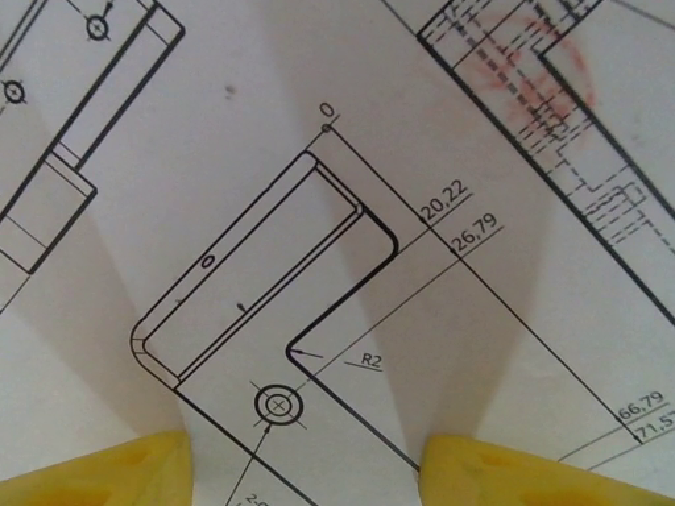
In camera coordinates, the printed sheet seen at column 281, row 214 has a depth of 7.5 cm.
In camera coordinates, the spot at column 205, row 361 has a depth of 8.4 cm.
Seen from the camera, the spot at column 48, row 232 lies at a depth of 7.8 cm.
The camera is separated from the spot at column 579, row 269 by 7.6 cm.
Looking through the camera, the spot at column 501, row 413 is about 8.5 cm away.
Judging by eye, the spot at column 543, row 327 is 7.9 cm from the camera.
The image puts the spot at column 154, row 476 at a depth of 7.2 cm.
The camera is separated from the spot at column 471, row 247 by 7.6 cm.
